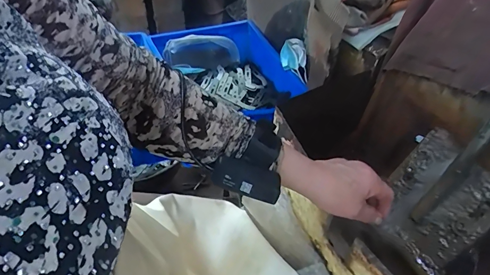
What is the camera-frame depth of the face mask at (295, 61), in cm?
79.6
